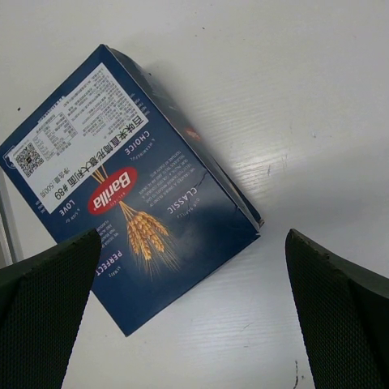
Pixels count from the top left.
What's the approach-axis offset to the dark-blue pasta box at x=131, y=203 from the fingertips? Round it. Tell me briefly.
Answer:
The dark-blue pasta box at x=131, y=203: 7 centimeters.
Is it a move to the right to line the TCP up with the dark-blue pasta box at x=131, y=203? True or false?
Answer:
false
